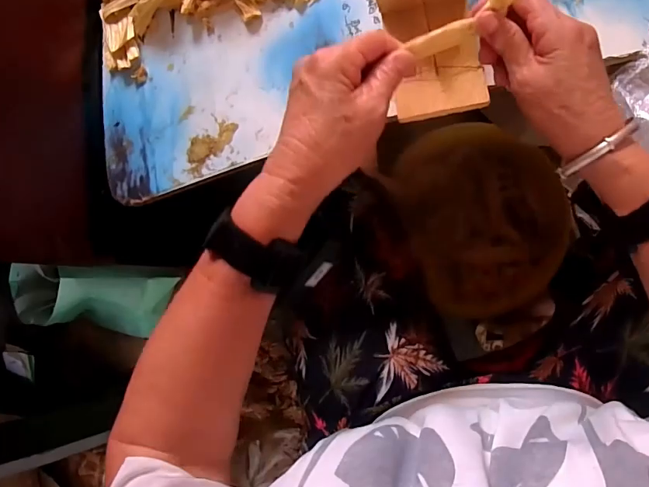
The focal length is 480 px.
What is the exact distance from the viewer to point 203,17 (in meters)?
0.417

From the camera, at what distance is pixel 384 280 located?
0.498m

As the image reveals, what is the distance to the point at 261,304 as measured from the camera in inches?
12.02

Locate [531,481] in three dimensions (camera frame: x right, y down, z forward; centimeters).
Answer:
(10.6, 13.2, 21.9)

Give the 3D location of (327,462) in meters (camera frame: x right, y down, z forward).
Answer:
(-0.003, 0.141, 0.287)

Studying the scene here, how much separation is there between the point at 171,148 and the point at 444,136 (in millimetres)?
406

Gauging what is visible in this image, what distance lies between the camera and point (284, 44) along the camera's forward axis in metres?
0.400

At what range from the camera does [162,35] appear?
1.428 ft

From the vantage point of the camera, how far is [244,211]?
28.8cm

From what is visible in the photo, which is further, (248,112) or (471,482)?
(248,112)

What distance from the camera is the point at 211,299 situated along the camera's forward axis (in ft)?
0.930

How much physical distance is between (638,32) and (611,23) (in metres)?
0.027

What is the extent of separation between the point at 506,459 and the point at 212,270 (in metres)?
0.213

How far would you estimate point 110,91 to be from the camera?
44.8 centimetres

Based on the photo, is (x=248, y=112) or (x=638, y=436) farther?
(x=248, y=112)

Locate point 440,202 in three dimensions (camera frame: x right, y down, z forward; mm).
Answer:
(165, -58, 666)

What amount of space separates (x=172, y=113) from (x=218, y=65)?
6.1 centimetres

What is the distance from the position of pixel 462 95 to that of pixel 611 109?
12.7 centimetres

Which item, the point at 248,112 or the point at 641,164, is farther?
the point at 248,112

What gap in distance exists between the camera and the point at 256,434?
0.784m

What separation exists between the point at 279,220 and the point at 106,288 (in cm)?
47.5
